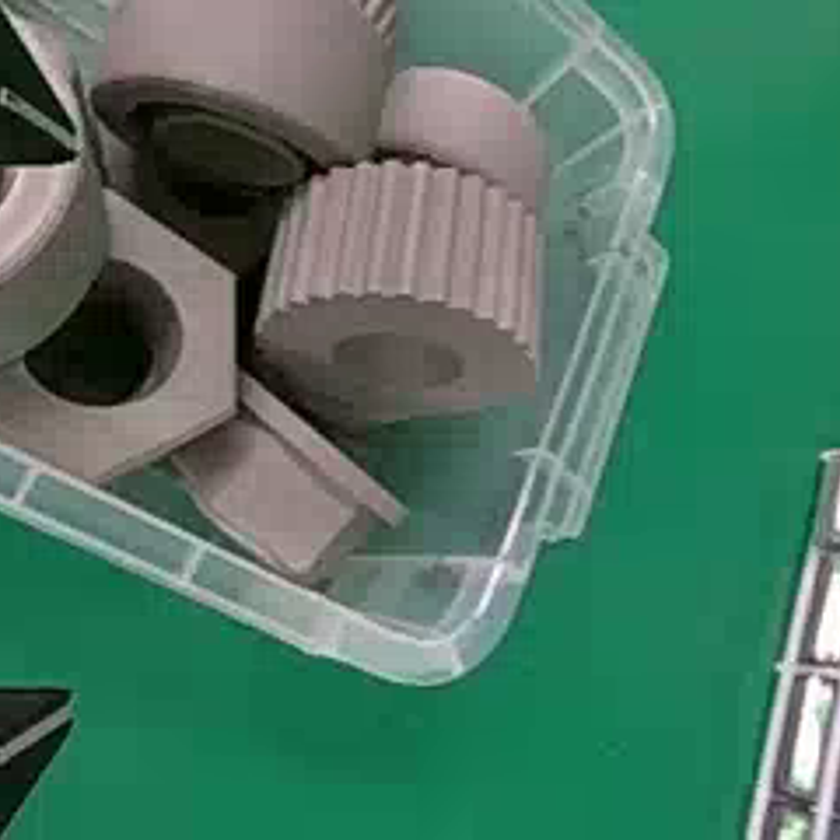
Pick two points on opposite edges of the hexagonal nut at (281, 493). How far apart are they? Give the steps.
Real size ≈ 5.0 cm
Opposite edges: (241, 541), (325, 443)
Apparent size = √((325 − 241)² + (541 − 443)²) = 129 px
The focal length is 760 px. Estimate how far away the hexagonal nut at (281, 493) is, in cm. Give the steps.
Distance from the camera = focal length × real size / apparent size = 760 × 5.0 / 129 = 29.5 cm
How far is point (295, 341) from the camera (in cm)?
27.8
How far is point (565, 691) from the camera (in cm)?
42.6
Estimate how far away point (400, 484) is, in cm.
35.6
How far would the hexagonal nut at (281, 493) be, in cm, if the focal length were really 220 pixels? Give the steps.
Distance from the camera = focal length × real size / apparent size = 220 × 5.0 / 129 = 8.5 cm
